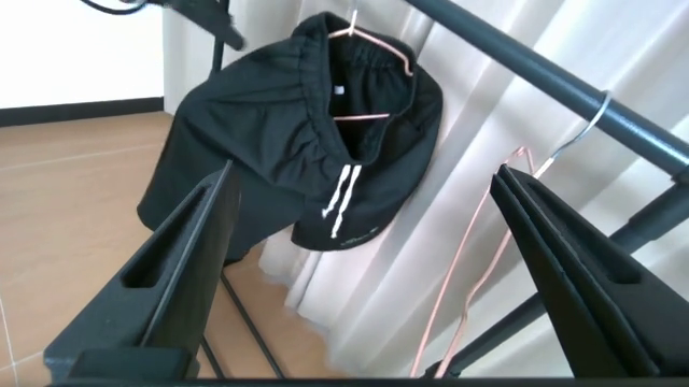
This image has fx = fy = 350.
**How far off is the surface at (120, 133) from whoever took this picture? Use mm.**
Approximately 1756 mm.

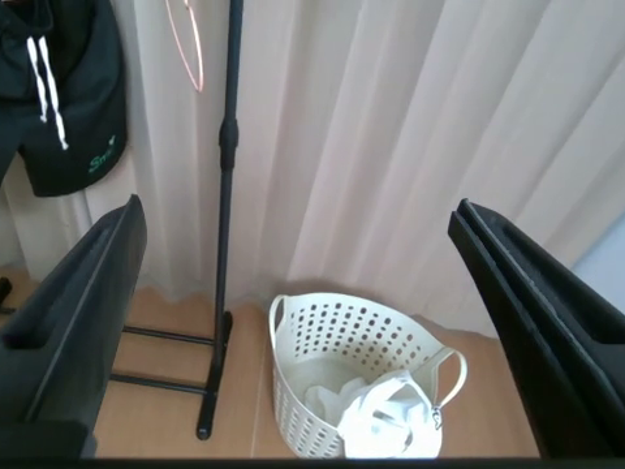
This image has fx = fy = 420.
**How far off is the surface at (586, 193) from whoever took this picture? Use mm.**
Approximately 1130 mm.

